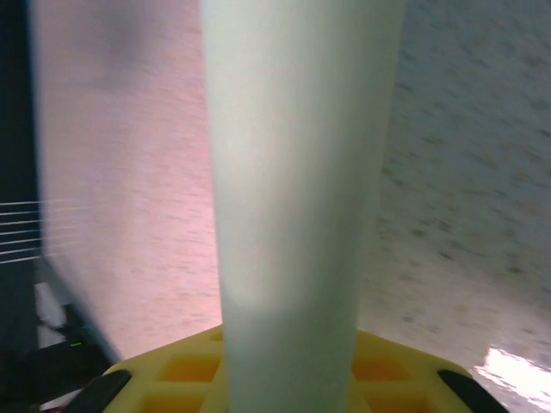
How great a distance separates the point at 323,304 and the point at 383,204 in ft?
0.31

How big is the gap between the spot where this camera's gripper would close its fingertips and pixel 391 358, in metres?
0.03

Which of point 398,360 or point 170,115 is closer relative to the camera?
point 398,360

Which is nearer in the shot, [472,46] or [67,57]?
[472,46]

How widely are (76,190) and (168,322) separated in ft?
0.84

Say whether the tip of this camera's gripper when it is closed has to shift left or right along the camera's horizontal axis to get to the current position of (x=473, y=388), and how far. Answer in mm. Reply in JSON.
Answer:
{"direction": "right", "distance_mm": 33}

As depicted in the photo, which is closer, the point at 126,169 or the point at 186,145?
the point at 186,145

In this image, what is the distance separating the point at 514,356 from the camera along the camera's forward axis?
0.353 feet

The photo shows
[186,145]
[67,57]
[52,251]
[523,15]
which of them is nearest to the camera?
[523,15]

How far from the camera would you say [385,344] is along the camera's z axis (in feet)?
0.24

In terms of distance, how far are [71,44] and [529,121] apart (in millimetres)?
462

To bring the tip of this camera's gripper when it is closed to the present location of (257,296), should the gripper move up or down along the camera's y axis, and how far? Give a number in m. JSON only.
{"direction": "up", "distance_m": 0.022}

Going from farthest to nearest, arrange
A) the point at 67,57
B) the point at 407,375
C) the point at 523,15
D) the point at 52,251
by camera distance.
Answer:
1. the point at 52,251
2. the point at 67,57
3. the point at 523,15
4. the point at 407,375

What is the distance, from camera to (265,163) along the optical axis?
0.04 meters

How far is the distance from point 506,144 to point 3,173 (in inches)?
28.91

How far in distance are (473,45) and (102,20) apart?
0.34 m

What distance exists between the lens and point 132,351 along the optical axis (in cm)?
34.3

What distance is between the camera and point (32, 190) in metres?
0.62

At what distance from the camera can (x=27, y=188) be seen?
614 millimetres

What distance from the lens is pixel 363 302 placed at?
5.72 inches

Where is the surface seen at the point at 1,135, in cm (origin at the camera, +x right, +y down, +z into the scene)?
(-47.3, -12.8, 57.2)

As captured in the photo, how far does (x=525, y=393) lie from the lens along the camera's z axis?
0.11m

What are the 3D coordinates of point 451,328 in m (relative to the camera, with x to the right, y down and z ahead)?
(0.063, 0.043, 0.121)

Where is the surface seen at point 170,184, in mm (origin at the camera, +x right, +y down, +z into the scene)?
(-80, -19, 254)

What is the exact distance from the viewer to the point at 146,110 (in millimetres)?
270

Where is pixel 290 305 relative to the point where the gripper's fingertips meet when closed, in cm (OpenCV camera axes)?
(0.1, -2.1, -4.6)

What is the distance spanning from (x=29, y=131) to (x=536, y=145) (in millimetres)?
727
